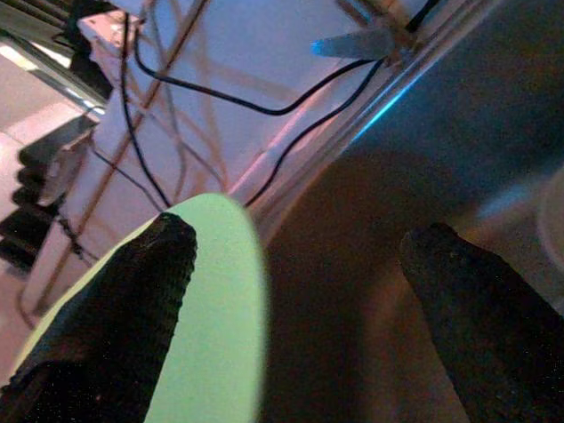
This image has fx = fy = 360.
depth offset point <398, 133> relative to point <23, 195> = -31.8 centimeters
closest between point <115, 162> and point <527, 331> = point <527, 331>
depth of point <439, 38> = 30.5 centimeters
